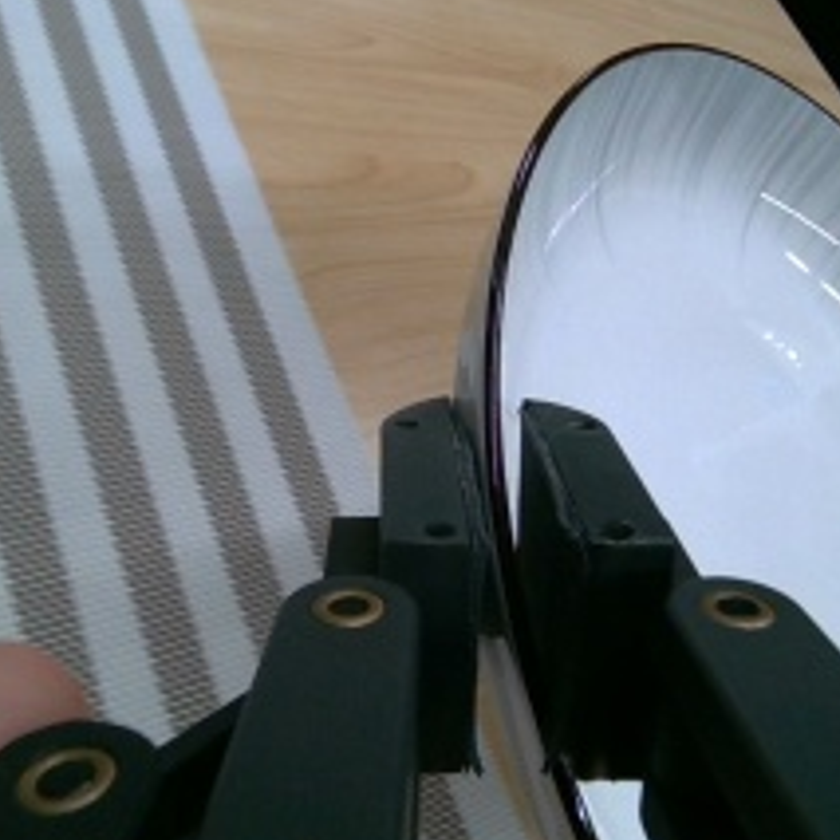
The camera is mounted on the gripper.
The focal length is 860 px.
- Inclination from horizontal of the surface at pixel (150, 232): 1 deg
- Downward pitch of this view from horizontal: 48 deg
